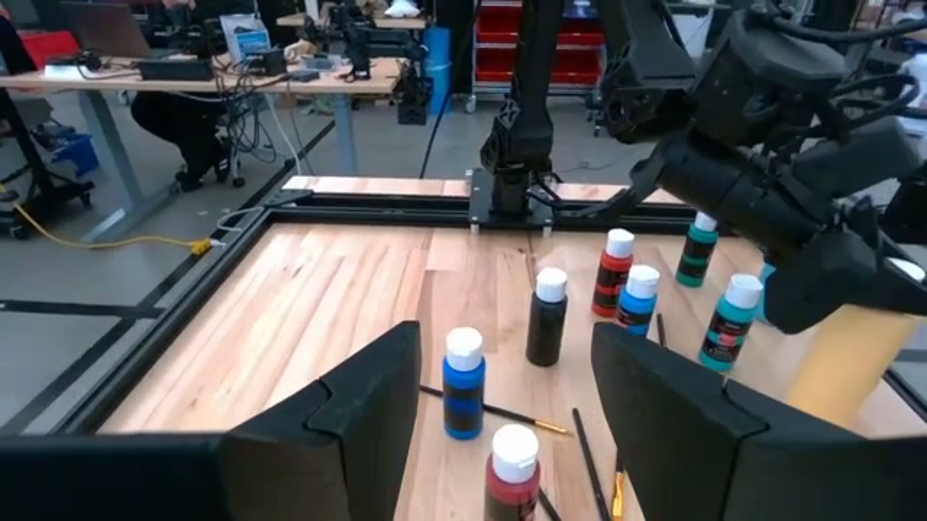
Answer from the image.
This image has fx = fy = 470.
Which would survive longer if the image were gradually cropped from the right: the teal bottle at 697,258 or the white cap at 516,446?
the white cap
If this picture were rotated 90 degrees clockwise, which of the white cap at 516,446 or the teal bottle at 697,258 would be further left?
the white cap
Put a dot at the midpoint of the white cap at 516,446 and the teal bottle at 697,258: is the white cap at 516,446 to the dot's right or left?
left
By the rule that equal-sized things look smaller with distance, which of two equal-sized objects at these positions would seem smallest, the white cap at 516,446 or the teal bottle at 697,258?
the teal bottle
